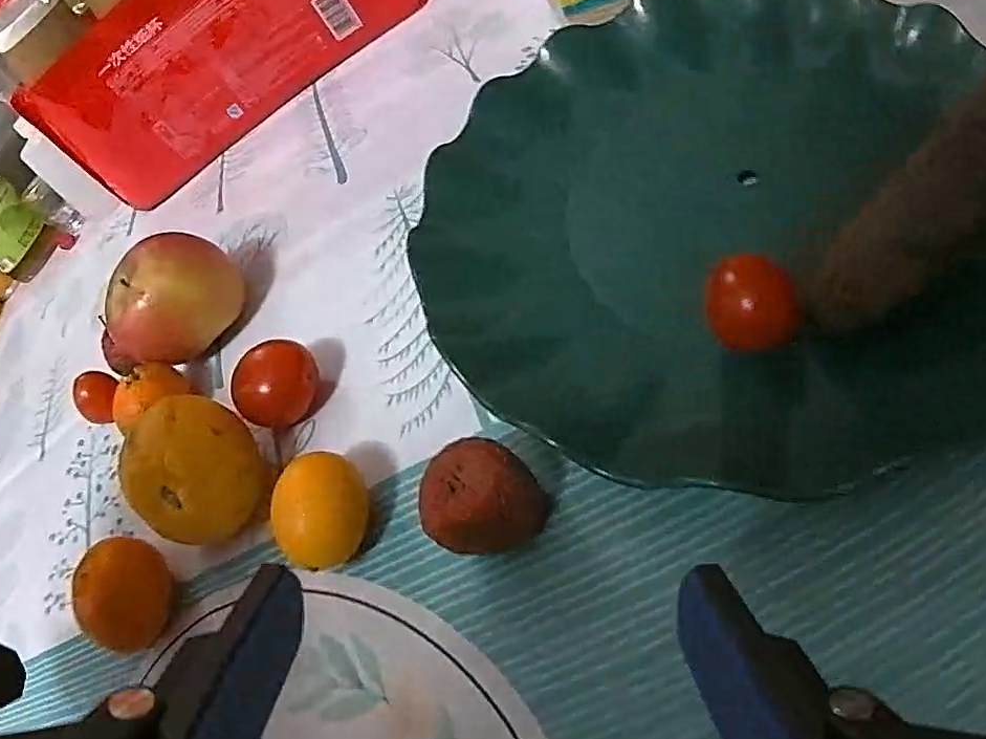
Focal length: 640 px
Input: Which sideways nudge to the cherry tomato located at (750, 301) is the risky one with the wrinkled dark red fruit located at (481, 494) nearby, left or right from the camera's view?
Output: left
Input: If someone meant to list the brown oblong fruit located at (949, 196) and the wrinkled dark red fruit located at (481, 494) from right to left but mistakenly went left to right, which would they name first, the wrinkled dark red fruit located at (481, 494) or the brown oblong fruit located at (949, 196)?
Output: the wrinkled dark red fruit
